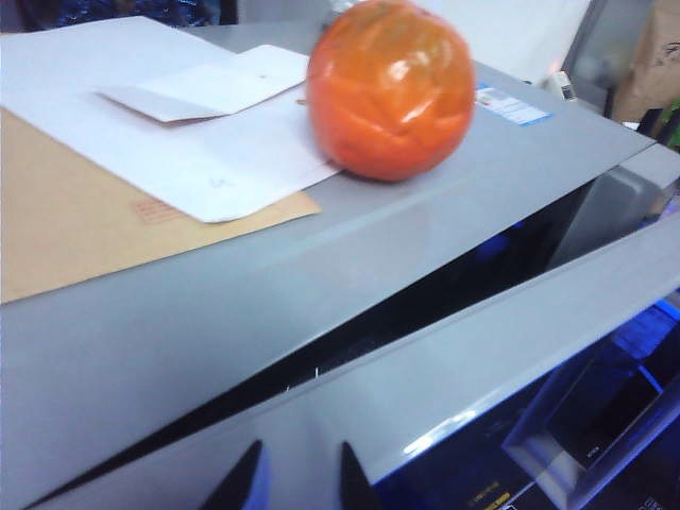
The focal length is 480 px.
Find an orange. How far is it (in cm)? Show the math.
Pixel: (389, 88)
Edges: (306, 90), (475, 90)
Apparent span = 475 - 306 = 169 px
True span ~ 7.1 cm
Depth = focal length * true span / apparent span = 480 * 7.1 / 169 = 20.2 cm
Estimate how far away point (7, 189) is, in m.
0.17
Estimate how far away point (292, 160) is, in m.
0.23
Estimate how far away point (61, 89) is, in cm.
24.0
